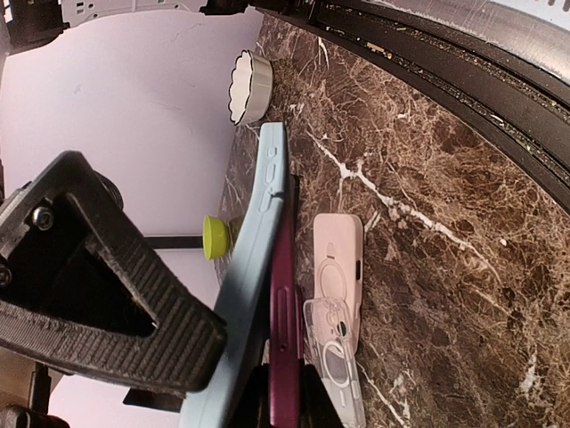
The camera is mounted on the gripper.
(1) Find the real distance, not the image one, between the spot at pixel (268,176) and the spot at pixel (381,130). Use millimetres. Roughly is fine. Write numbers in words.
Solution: one hundred eighty-three millimetres
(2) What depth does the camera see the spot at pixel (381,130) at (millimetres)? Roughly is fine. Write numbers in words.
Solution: two hundred fifty-seven millimetres
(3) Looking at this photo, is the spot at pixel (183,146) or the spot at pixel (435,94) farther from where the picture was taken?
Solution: the spot at pixel (183,146)
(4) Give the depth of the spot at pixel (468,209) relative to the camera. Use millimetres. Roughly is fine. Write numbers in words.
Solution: one hundred seventy-eight millimetres
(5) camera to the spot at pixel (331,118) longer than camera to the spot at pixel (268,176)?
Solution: yep
